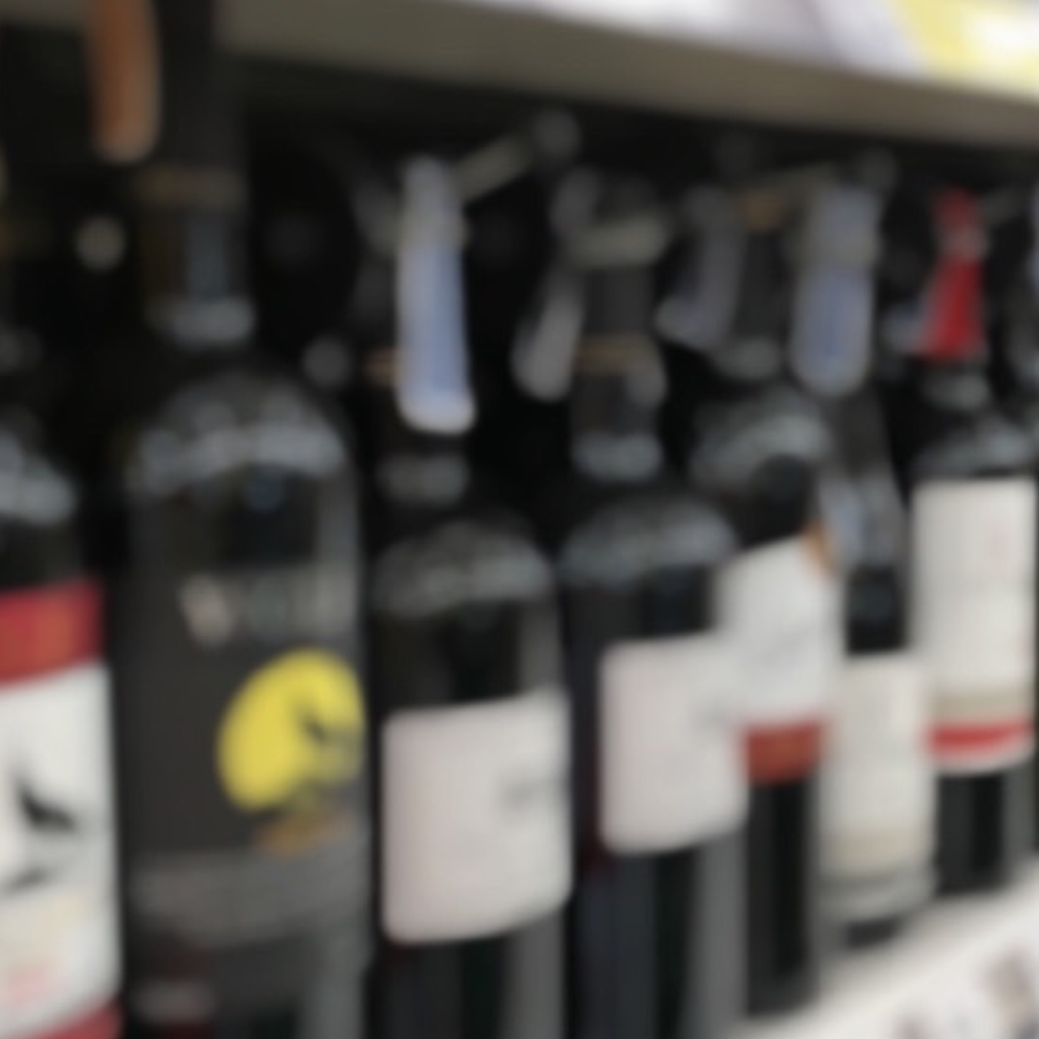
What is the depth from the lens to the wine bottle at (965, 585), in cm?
100.4
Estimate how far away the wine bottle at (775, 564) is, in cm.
86.0
